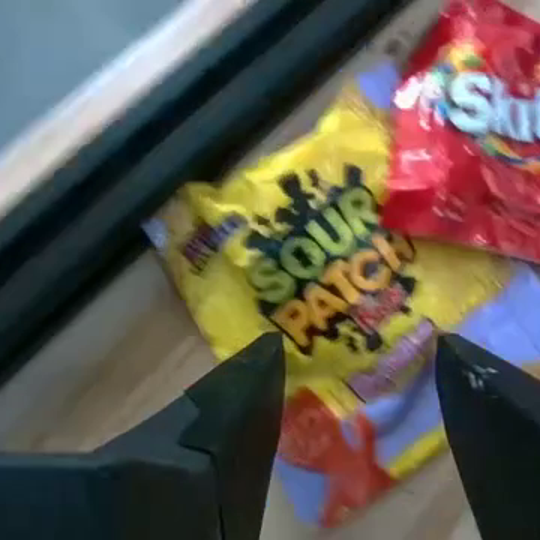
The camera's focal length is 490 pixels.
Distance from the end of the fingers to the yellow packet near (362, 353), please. 5 millimeters
